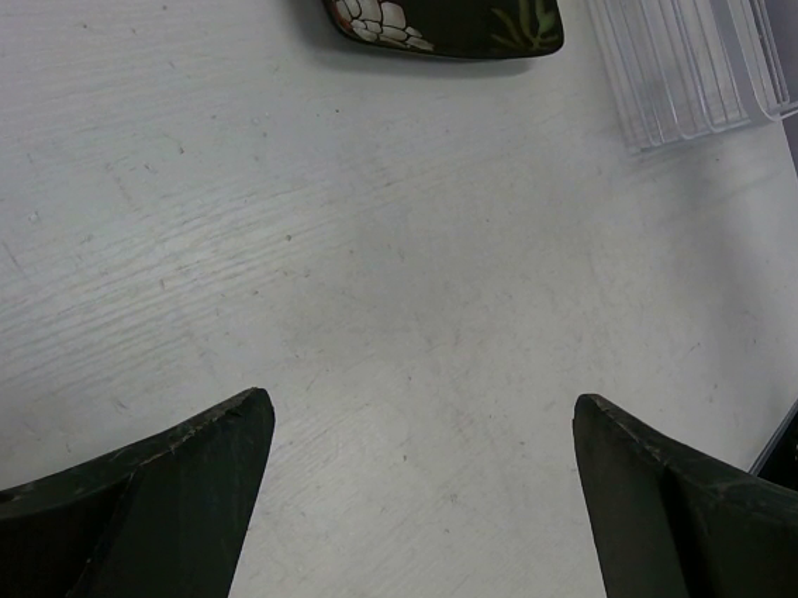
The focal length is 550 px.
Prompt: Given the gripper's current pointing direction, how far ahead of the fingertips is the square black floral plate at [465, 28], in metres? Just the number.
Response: 0.300

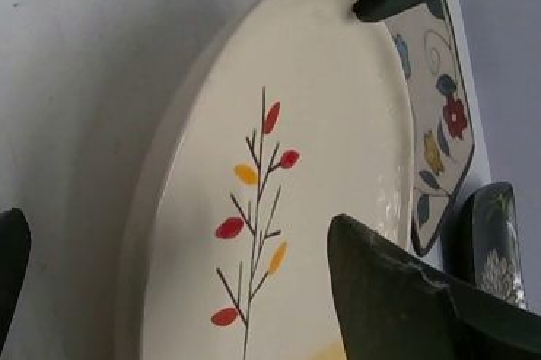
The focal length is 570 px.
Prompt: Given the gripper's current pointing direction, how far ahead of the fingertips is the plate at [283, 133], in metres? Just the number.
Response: 0.056

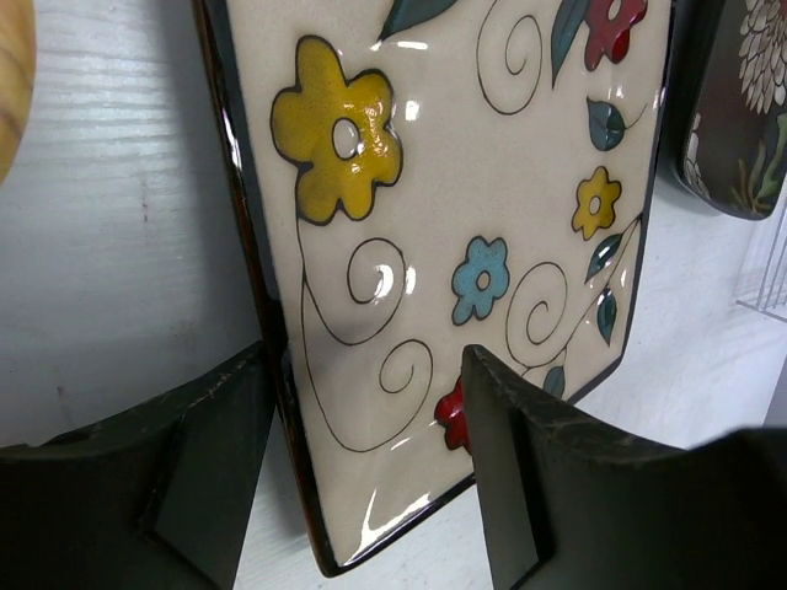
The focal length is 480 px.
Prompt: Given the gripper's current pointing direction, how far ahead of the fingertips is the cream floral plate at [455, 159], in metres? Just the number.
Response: 0.061

